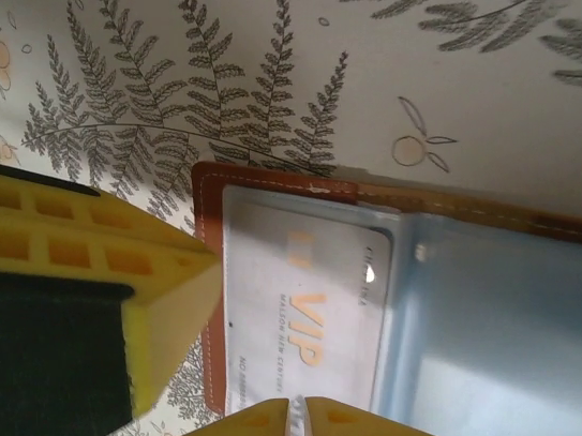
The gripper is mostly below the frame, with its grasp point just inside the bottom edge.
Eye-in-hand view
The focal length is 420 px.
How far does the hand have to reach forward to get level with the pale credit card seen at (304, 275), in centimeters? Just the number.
4.5
